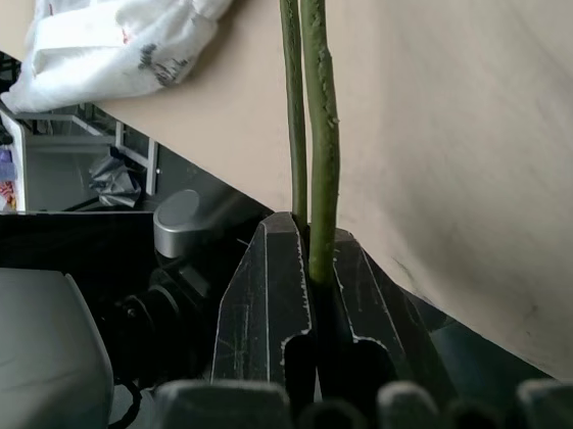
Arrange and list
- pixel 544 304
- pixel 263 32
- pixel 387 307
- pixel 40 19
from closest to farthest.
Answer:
pixel 387 307 → pixel 544 304 → pixel 263 32 → pixel 40 19

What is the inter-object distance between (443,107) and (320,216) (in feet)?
0.18

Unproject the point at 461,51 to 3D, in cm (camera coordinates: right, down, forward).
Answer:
(4.1, -3.9, 9.5)

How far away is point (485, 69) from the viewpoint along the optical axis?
9.2 cm

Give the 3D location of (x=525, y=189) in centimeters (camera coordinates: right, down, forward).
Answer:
(5.3, -0.6, 9.0)

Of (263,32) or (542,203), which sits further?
(263,32)

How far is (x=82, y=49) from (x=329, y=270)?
0.25m

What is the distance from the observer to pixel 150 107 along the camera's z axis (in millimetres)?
208

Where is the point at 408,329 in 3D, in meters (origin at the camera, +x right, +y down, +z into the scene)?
(0.018, 0.017, 0.062)

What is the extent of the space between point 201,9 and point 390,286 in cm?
14.0

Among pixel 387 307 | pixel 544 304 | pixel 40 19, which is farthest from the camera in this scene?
pixel 40 19

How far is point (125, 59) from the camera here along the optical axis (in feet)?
0.69

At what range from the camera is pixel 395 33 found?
0.11m

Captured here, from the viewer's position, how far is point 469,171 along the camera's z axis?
0.321 ft

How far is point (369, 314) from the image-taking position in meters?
0.06

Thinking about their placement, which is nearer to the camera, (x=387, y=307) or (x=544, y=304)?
(x=387, y=307)

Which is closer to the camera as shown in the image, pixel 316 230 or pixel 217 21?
pixel 316 230

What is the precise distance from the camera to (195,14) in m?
0.16

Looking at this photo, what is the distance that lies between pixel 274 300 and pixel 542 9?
0.08 metres

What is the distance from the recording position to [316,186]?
0.07 meters

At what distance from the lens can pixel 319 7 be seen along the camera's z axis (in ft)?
0.20

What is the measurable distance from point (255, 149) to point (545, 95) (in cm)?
9.8
